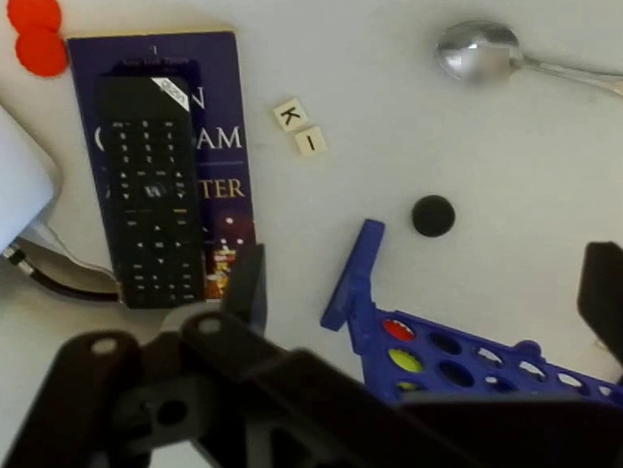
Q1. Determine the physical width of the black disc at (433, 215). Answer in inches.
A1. 1.3

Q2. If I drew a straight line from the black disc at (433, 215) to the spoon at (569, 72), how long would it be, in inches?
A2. 5.3

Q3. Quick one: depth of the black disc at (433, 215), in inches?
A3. 17.3

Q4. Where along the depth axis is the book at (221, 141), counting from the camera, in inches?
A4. 15.3

